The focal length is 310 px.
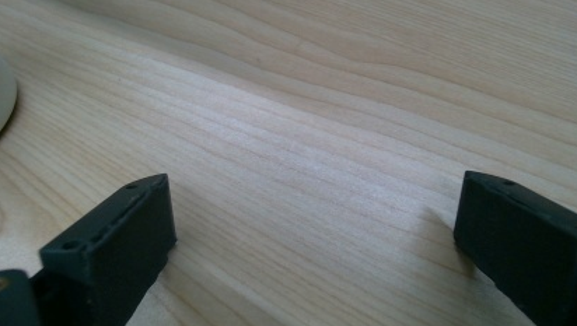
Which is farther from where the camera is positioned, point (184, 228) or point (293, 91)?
point (293, 91)

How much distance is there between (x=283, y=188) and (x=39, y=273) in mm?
68

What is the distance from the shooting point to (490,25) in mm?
144

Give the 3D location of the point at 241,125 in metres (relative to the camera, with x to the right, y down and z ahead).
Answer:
(-0.018, -0.015, 0.118)

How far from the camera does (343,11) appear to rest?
14.8cm

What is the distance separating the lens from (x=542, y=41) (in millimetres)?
139

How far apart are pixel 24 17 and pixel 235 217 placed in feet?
0.484

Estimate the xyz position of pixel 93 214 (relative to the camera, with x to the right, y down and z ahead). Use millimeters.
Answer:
(-41, 11, 64)

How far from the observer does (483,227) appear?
7.4 cm

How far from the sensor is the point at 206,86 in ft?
0.415

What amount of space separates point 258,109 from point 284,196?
38mm

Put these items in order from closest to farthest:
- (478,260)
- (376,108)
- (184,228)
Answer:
(478,260) → (184,228) → (376,108)

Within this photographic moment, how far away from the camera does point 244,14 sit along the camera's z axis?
0.147 metres

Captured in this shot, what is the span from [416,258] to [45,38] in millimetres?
181

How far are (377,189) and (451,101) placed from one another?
0.172ft

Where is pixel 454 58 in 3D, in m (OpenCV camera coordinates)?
(0.074, -0.047, 0.134)

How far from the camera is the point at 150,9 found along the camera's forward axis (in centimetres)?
14.9

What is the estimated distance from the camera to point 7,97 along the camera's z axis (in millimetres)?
115

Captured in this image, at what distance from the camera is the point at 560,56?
13.4cm

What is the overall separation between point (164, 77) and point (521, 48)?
0.523ft

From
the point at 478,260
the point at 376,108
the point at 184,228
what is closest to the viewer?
the point at 478,260

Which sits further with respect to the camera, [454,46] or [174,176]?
[454,46]

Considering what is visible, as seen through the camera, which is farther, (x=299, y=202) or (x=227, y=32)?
(x=227, y=32)
